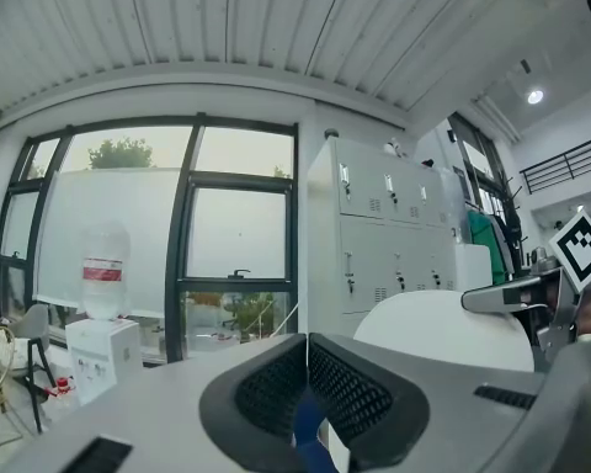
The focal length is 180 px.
farther one between the point at (171, 136) and the point at (464, 152): point at (464, 152)
farther one between the point at (246, 189) and the point at (313, 281): point at (246, 189)
farther one between the point at (217, 180) and the point at (373, 211): point at (217, 180)
the point at (313, 281) to the point at (373, 211) dist (metres): 0.5
the point at (161, 255) z distance from camera (metres): 1.3
point-to-point distance the point at (464, 152)–the point at (161, 255) (metres): 5.1
distance the point at (171, 136) to the point at (246, 189) (metres): 1.0
